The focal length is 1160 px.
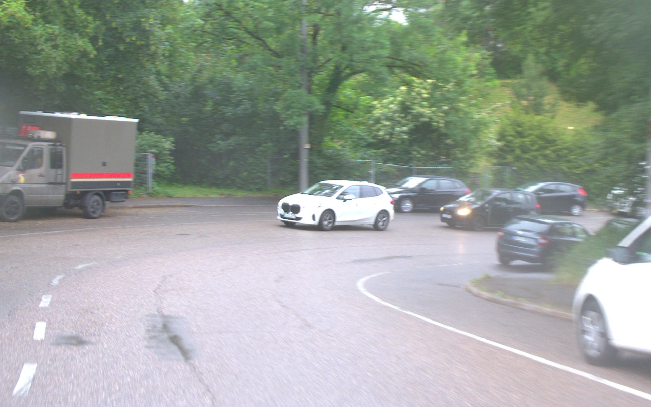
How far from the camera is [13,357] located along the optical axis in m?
10.1

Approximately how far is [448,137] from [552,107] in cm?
771

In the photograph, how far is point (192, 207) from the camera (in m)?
38.8

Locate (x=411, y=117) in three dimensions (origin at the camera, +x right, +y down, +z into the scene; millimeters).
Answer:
(4104, -3783, 54356)

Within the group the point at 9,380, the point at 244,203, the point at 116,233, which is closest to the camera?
the point at 9,380

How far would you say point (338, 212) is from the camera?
1461 inches

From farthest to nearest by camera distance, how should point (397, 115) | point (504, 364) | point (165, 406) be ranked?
1. point (397, 115)
2. point (504, 364)
3. point (165, 406)

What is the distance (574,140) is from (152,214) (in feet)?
86.2

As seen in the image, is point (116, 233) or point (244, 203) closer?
point (116, 233)

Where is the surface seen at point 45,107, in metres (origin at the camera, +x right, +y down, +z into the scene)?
(-8.15, -2.68, 34.11)

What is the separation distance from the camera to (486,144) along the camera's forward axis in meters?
53.5

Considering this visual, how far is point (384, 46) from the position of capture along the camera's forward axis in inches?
1662

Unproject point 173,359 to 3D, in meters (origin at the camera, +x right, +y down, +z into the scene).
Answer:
(-1.31, 1.39, 10.18)

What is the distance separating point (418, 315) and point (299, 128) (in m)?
35.4

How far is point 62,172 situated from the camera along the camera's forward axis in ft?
108

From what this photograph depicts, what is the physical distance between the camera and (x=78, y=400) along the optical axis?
8.10m

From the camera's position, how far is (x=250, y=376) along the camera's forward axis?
9248 millimetres

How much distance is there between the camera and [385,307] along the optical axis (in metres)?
15.2

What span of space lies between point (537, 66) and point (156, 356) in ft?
171

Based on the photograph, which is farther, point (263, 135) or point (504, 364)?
point (263, 135)

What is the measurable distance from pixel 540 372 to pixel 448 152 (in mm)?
44918

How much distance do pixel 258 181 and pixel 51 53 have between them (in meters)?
18.8
